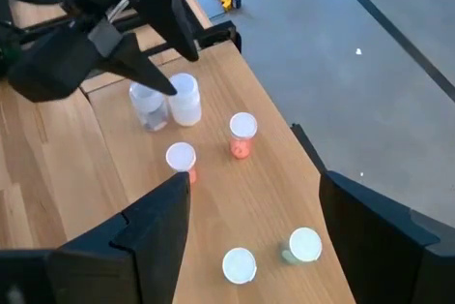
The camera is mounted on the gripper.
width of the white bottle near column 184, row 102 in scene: 3.3 cm.
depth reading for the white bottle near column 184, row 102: 33.2 cm.
